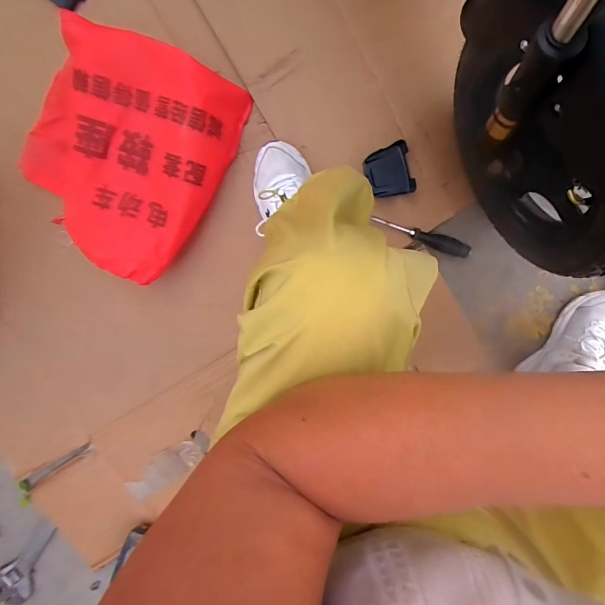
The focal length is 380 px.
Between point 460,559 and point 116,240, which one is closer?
point 460,559

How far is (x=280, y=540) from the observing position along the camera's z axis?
0.170 m

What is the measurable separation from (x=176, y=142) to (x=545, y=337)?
78.5 cm

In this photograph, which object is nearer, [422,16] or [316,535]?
[316,535]

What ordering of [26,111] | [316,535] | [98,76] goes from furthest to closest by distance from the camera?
[26,111], [98,76], [316,535]

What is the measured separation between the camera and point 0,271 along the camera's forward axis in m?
0.782

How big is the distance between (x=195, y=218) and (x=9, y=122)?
462 mm

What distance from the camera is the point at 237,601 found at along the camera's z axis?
0.478 feet

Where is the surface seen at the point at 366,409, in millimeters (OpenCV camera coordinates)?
(34, 56, 197)

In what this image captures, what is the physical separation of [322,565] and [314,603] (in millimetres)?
15

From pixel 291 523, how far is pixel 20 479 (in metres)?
0.943

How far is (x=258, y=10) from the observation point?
0.638 meters

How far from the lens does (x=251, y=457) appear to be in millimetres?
192

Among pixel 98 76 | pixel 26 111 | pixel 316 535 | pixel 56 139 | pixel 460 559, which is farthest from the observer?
pixel 26 111

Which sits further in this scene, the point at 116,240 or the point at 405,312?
the point at 116,240

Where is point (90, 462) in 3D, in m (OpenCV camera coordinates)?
(-0.462, 0.348, 0.827)

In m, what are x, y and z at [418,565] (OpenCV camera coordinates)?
(0.063, 0.143, 0.205)

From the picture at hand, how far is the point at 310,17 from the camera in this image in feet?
2.118

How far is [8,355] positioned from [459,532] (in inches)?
37.66

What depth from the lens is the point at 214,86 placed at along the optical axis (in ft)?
2.037

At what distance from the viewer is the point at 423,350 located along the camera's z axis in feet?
2.450

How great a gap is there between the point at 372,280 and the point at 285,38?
61.3 centimetres

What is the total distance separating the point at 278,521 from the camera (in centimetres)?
17.5
